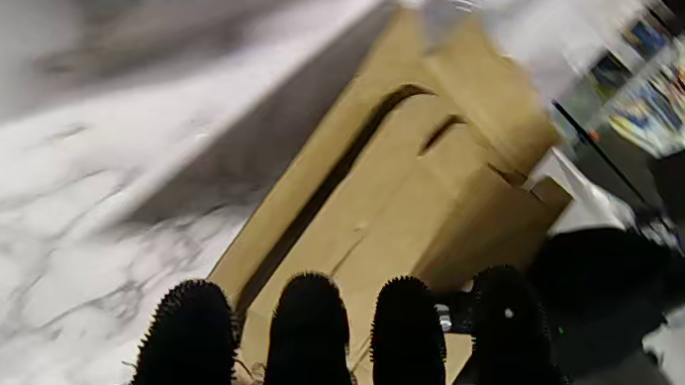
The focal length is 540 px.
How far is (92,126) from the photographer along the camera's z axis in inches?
7.33

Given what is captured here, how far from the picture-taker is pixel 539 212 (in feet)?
1.007

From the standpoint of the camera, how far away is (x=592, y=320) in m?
0.251

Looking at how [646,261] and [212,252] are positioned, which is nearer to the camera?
[646,261]

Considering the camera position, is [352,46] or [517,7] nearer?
[352,46]

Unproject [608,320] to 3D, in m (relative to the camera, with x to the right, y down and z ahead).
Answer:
(0.131, 0.063, 0.249)

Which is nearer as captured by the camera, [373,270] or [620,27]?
[373,270]

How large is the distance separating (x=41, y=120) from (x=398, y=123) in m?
0.145

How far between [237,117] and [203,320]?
13.7cm

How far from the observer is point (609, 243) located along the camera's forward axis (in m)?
0.277

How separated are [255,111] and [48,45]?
10.4 centimetres

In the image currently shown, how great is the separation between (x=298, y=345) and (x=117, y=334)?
284mm

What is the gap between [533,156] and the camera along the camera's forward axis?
29.8 cm

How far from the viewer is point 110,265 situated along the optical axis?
10.91 inches

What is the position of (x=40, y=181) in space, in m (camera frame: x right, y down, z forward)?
(-0.097, -0.003, 0.192)

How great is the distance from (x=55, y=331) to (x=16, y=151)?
157 millimetres

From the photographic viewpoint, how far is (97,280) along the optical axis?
0.917 ft

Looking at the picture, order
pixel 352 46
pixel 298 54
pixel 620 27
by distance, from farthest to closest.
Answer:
1. pixel 620 27
2. pixel 352 46
3. pixel 298 54

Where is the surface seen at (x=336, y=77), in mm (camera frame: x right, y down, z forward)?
(-2, -56, 272)

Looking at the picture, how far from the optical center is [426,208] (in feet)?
0.923

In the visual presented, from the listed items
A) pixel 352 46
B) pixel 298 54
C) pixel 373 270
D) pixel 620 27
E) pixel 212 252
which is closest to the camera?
pixel 298 54

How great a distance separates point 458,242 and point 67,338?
219mm

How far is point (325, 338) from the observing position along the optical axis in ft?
0.394
